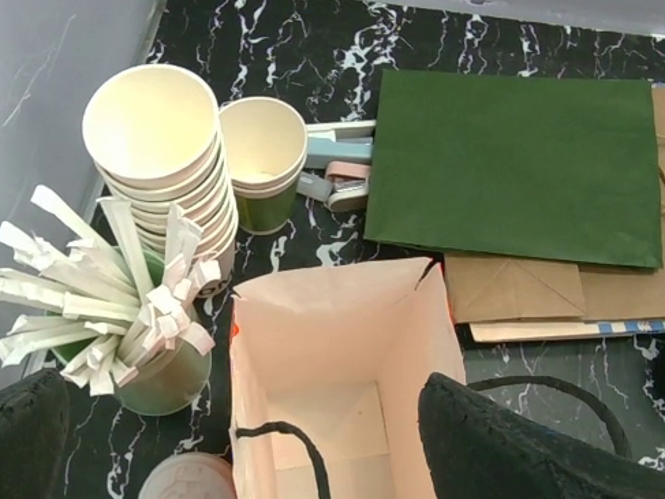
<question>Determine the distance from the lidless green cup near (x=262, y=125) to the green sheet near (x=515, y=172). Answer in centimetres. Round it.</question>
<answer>Best guess: 26 cm.</answer>
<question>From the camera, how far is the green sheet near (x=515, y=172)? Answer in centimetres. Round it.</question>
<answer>Estimated at 57 cm.</answer>
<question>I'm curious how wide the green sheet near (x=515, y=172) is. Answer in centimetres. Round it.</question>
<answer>My estimate is 26 cm.</answer>
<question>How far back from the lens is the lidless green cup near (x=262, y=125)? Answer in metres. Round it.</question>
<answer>Roughly 0.51 m.</answer>
